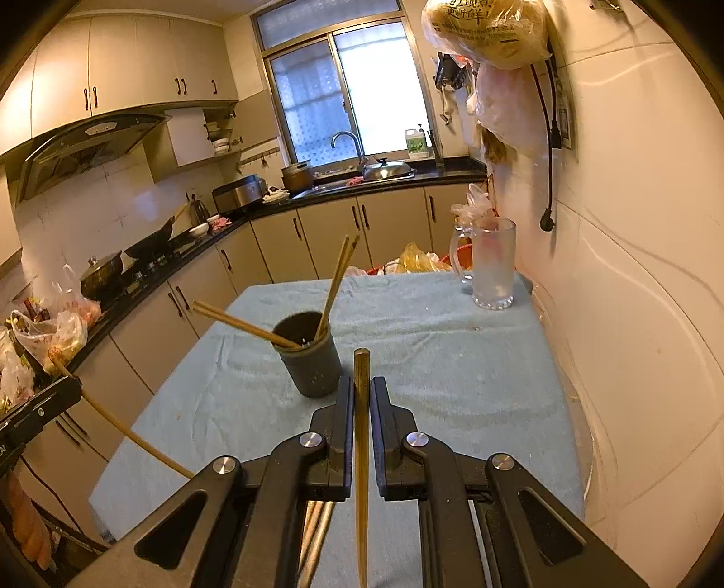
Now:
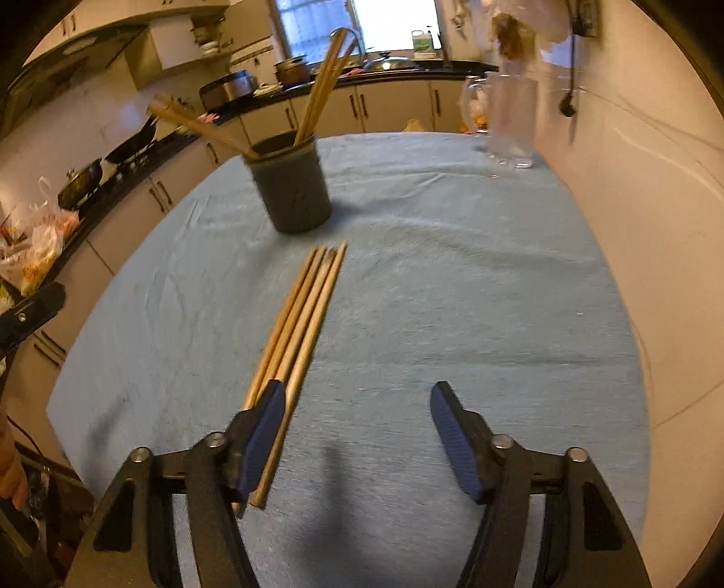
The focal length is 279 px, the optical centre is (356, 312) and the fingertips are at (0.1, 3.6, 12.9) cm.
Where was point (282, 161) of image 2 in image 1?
[305, 352]
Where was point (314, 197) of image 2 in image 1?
[330, 372]
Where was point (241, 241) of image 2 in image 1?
[271, 397]
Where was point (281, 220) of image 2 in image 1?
[304, 389]
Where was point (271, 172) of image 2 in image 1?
[297, 359]
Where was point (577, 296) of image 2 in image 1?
[531, 440]
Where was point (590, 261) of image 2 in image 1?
[548, 405]
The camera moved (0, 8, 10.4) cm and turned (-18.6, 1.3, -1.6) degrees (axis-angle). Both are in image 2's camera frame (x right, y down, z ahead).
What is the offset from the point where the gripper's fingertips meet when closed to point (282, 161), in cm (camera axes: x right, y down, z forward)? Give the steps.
Match in image 1: (305, 352)
Lens distortion: too large to triangulate
Depth by eye ≈ 22.8 cm
Right of the camera ≈ -7.0 cm
Down from the camera ≈ -14.2 cm
Offset = (right, down, depth) − fingertips = (-7.0, -14.2, 22.8) − (0.1, 3.6, 12.9) = (-7.1, -17.8, 9.9) cm
If I closed now, would that point be between the fingertips? no
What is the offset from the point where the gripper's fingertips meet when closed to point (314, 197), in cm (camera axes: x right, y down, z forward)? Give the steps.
Match in image 1: (330, 372)
Lens distortion: too large to triangulate
Depth by eye ≈ 27.6 cm
Right of the camera ≈ -4.5 cm
Down from the camera ≈ -12.2 cm
Offset = (right, down, depth) − fingertips = (-4.5, -12.2, 27.6) − (0.1, 3.6, 12.9) = (-4.6, -15.8, 14.7) cm
If I closed now, would that point be between the fingertips? no
